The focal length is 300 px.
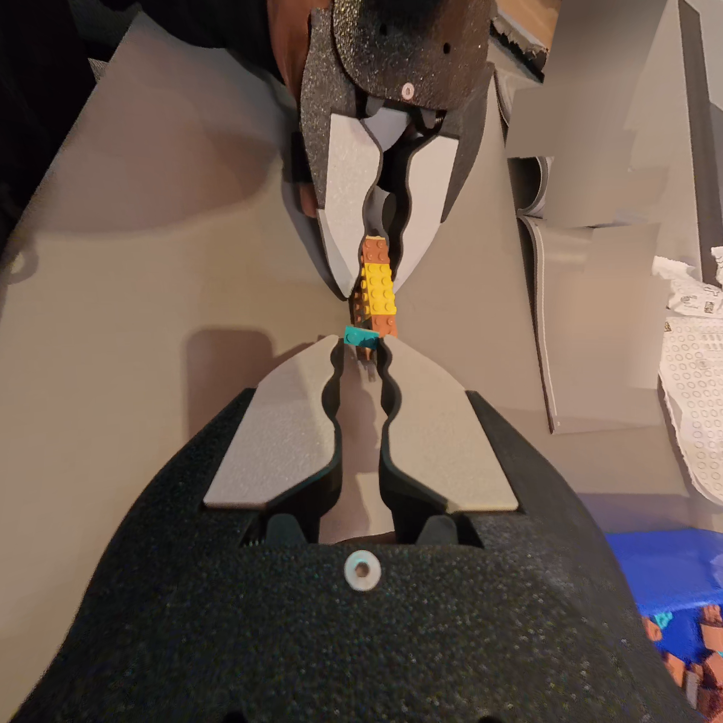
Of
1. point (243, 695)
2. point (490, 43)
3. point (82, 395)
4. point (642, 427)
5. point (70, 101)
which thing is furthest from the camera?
point (490, 43)

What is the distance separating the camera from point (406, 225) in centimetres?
17.5

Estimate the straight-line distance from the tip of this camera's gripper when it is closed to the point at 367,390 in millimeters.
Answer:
65

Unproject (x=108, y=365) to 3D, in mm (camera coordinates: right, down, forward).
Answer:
(-135, 2, 162)

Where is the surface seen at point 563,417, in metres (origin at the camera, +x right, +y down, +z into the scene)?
(0.162, 0.045, 0.244)

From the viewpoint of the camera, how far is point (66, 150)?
0.175 m

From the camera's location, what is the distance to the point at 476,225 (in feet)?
0.845

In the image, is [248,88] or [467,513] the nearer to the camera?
[467,513]

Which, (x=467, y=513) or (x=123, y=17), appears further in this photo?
(x=123, y=17)

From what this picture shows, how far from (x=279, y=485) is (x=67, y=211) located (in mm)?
211

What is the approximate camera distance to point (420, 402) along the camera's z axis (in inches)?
3.57

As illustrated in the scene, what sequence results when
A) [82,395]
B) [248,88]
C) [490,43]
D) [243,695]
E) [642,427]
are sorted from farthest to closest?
[490,43]
[642,427]
[248,88]
[82,395]
[243,695]

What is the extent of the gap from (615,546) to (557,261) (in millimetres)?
219

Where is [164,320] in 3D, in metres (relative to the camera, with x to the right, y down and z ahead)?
(-0.113, -0.024, 0.174)

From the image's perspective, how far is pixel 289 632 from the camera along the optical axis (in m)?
0.043

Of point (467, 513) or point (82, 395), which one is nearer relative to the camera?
point (467, 513)

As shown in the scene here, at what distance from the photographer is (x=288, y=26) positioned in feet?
0.491

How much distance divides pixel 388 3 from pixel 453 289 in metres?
0.158

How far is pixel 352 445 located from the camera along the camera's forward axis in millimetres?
192

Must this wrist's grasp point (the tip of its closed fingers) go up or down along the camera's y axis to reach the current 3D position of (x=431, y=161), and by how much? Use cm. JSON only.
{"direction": "up", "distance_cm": 9.7}

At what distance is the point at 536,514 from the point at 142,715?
0.068 meters

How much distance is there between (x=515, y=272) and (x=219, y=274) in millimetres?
233

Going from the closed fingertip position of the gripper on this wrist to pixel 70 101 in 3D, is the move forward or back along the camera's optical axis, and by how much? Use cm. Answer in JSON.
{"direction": "forward", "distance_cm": 3.5}

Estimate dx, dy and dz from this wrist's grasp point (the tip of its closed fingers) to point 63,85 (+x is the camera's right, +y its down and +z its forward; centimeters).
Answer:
(-17.1, -14.9, 3.1)

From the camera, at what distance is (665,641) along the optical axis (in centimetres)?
23.1

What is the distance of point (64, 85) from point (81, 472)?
21.8 centimetres

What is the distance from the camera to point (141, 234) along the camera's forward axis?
0.179 m
